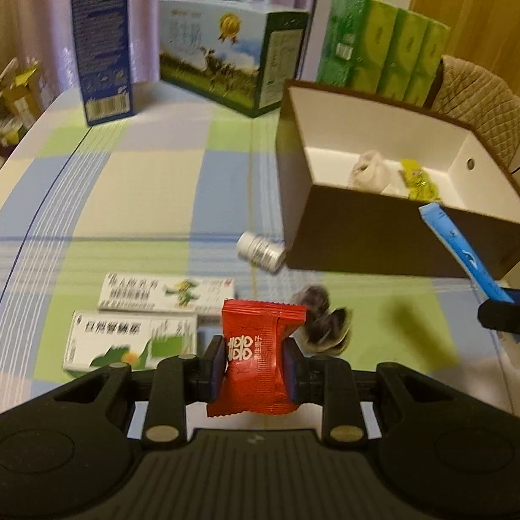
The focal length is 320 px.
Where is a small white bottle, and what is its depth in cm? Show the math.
Position in the image: (261, 252)
Opposite edges: (238, 240), (283, 262)
Span in the image = sqrt((283 - 238)^2 + (262 - 240)^2) = 50 px
True span ≈ 5.2 cm
Distance from the camera = focal length * true span / span in the image = 320 * 5.2 / 50 = 33.3 cm
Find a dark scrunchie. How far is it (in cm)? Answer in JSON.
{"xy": [323, 325], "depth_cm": 26.7}
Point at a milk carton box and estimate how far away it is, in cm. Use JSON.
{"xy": [230, 55], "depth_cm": 44.8}
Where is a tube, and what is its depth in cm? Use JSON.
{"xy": [460, 249], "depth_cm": 17.6}
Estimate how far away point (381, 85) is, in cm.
48.3
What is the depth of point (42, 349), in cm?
24.8
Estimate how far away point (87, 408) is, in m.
0.063
